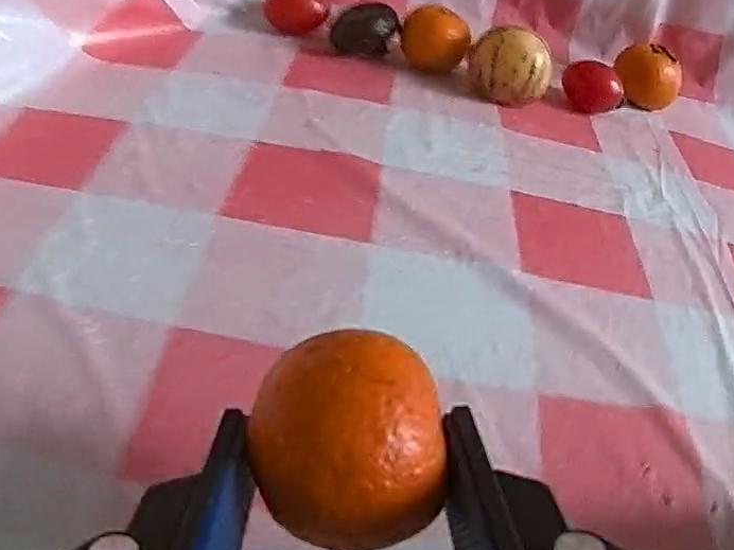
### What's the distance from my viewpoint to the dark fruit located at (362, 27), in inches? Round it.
13 in.

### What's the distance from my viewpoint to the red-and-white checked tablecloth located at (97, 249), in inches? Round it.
8 in.

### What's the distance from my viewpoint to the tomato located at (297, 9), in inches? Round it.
14 in.

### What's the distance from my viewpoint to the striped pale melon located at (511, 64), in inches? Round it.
12 in.

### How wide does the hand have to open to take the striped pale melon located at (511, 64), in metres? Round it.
0.05 m.

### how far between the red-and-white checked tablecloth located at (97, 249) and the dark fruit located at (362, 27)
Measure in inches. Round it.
8 in.

